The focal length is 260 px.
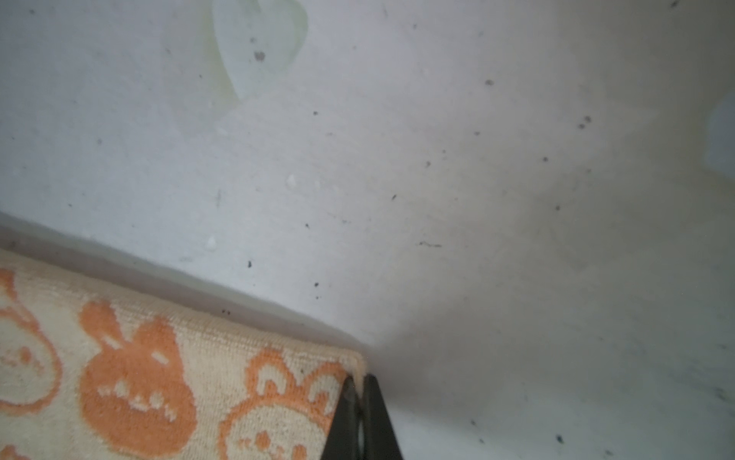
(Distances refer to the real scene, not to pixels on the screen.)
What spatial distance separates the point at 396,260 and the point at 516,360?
2.12 inches

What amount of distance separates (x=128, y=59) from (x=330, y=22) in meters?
0.073

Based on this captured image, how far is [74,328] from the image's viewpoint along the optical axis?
100 mm

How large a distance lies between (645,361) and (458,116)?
0.098 metres

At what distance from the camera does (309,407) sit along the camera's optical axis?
0.312 ft

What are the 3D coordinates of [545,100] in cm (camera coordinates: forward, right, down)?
(7.9, 5.7, -4.1)

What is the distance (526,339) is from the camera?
0.089 m

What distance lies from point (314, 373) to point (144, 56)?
4.75 inches

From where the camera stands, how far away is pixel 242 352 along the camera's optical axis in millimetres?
95

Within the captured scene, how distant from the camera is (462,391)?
0.094m

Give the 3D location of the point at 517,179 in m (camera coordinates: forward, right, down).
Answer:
(0.083, 0.051, -0.019)

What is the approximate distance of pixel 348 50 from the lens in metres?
0.083

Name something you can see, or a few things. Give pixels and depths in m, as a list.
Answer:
- towel (159, 378): 0.100 m

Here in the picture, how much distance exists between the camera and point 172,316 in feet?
0.317

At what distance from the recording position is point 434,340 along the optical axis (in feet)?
0.304
